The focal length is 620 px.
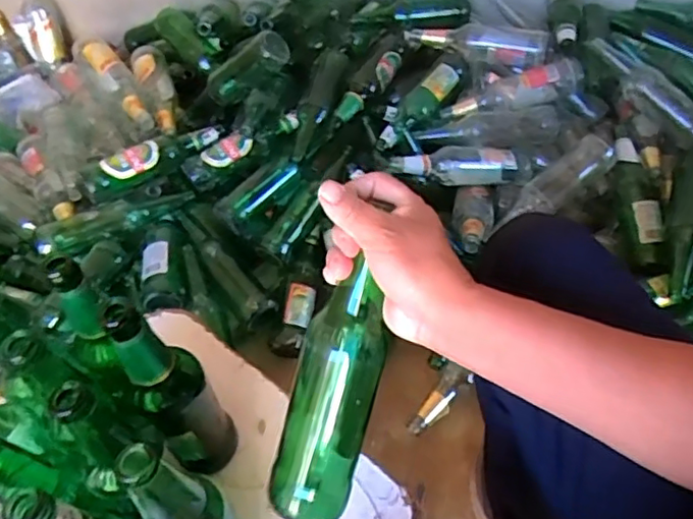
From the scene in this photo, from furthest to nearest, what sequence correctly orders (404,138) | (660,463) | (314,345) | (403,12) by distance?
(403,12) > (404,138) > (314,345) > (660,463)

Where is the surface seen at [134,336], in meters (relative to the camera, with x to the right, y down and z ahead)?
(-0.162, 0.059, 0.490)

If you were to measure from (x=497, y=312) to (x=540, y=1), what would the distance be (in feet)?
3.42

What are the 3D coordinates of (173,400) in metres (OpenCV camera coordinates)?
(-0.150, 0.122, 0.557)

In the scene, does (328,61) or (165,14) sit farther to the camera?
(165,14)

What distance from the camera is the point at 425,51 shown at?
3.990 feet

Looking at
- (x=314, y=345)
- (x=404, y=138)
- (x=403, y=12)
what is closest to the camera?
(x=314, y=345)

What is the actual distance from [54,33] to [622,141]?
1.20m

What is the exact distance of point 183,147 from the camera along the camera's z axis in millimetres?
1096

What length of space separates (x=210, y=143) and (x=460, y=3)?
23.13 inches

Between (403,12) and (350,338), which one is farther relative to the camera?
(403,12)

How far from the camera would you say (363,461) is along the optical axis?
2.145ft

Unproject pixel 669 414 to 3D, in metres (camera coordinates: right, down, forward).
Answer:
(0.205, 0.099, 0.391)

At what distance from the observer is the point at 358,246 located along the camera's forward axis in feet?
1.50

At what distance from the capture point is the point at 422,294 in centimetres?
42.8

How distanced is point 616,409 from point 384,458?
0.57 m

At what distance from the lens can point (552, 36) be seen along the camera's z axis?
1.09 meters

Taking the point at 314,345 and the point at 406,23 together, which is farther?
the point at 406,23

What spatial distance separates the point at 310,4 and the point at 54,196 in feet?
1.91

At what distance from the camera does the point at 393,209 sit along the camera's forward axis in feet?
1.56

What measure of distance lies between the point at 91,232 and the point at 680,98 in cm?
101.8

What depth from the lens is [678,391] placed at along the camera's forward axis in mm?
394

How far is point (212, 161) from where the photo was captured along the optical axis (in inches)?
43.12
